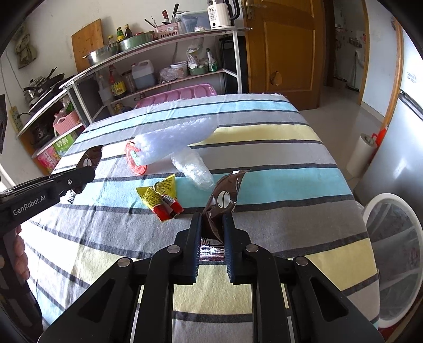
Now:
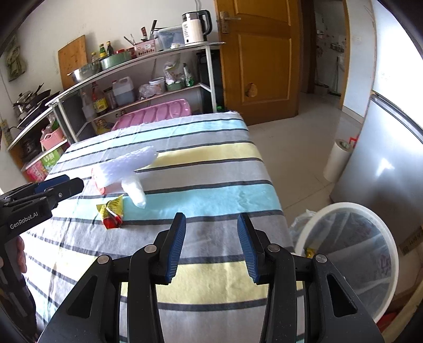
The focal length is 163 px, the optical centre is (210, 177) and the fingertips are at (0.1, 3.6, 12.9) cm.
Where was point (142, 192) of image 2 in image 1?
[207, 170]
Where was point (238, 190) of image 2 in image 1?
[315, 172]
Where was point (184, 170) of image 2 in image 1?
[248, 147]
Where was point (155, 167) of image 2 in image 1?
[210, 143]
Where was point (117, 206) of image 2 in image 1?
[170, 189]
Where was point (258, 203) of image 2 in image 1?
[335, 187]
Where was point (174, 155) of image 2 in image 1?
[230, 132]
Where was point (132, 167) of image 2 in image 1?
[188, 140]
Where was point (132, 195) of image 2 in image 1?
[191, 174]
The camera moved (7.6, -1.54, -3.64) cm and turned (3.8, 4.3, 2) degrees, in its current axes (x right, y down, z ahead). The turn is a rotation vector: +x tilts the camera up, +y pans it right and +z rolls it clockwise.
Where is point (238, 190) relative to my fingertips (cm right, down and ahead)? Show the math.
In image 1: (315, 172)
Lens distortion: too large to triangulate
Depth by eye ≈ 21.5 cm
Right of the camera = (x − centre x) × depth / focal length = (238 − 210) × 21.5 / 163 = 3.7 cm
Down from the camera = (y − centre y) × depth / focal length = (190 − 177) × 21.5 / 163 = 1.7 cm
Offset = (right, down, depth) − fingertips = (3.7, 1.7, 21.5) − (0.1, 3.6, 12.9) = (3.6, -1.9, 8.6) cm
If I closed now, would that point be between the fingertips? no
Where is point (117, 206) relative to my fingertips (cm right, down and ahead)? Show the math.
In image 1: (170, 189)
Lens distortion: too large to triangulate
Depth by eye ≈ 19.7 cm
Right of the camera ≈ -12.8 cm
Down from the camera ≈ 4.1 cm
Offset = (right, down, depth) − fingertips = (-12.8, 4.1, 19.7) − (0.1, 3.6, 12.9) = (-12.9, 0.5, 6.8) cm
If I closed now, would that point be between the fingertips? no
